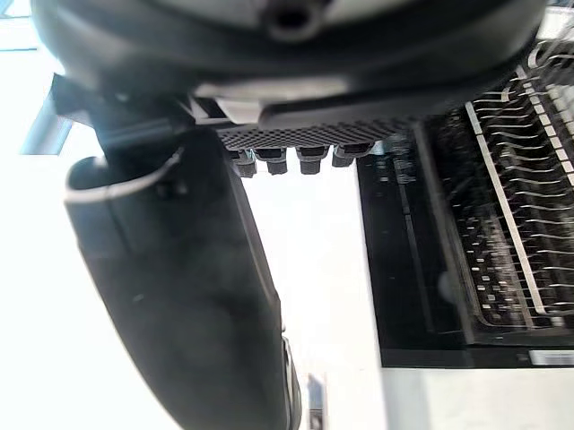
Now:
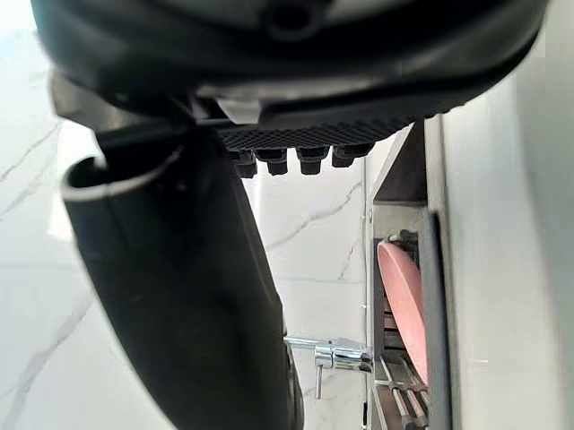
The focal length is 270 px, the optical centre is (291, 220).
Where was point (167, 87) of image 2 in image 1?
on the gripper
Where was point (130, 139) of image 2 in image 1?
on the gripper
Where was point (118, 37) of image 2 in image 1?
on the gripper
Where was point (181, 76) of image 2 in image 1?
on the gripper
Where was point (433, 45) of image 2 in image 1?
on the gripper
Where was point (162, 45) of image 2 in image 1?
on the gripper
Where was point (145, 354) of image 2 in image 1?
on the gripper
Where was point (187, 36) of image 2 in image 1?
on the gripper
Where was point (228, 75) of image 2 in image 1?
on the gripper
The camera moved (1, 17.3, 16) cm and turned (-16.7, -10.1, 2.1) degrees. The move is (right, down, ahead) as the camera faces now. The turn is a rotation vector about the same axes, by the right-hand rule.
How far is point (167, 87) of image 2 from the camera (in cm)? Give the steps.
In image 1: it moves with the camera, so can't triangulate
Depth by eye ≈ 5.4 cm
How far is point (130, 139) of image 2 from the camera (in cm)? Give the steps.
In image 1: it moves with the camera, so can't triangulate
Depth by eye ≈ 5.4 cm
